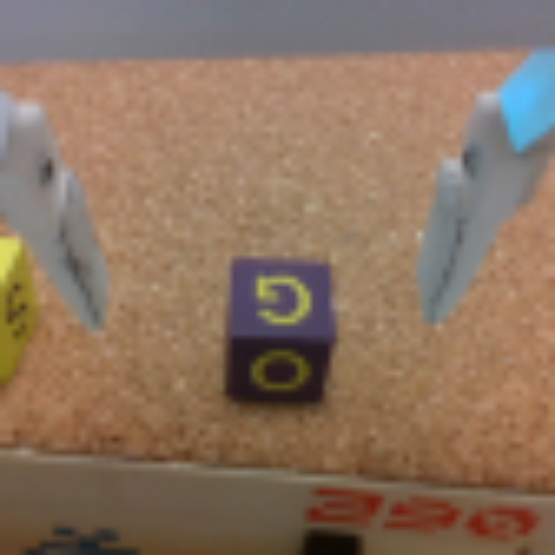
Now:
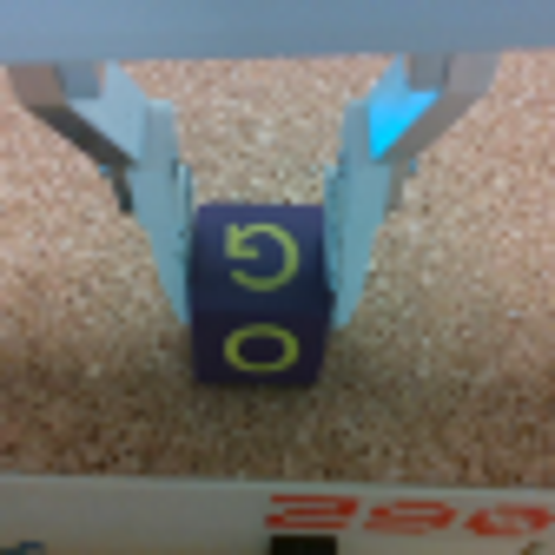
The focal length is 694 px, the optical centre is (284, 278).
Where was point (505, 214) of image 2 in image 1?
[504, 278]
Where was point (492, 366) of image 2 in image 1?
[491, 396]
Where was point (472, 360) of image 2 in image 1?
[475, 391]
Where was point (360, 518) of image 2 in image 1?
[381, 516]
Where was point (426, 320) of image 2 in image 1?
[438, 358]
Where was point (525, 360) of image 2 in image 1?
[517, 393]
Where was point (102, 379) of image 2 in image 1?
[184, 391]
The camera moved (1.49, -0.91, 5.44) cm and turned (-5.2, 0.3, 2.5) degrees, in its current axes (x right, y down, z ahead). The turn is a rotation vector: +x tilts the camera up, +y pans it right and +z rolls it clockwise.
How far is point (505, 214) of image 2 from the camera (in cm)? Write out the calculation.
Same point in image 1: (504, 278)
Lens distortion: small
Corrected for the turn = (504, 278) rotated by (5.2, -0.3, -2.5) degrees = (499, 205)
Disparity in y = 205 − 214 = -9 px, too small to triangulate
Depth by eye ≈ 23.9 cm
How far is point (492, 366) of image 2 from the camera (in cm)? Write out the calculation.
Same point in image 1: (491, 396)
Lens distortion: small
Corrected for the turn = (491, 396) rotated by (5.2, -0.3, -2.5) degrees = (488, 323)
Disparity in y = 323 − 366 = -43 px
Pixels from centre = 323 − 278 = 45 px
Depth = (focal length × move down − pixels from centre × move ahead) ÷ disparity = (694 × (-0.91) − 45 × 5.44) ÷ (-43) = (-631.54 − 244.8) ÷ (-43) = -876.34 ÷ (-43) = 20.4 cm
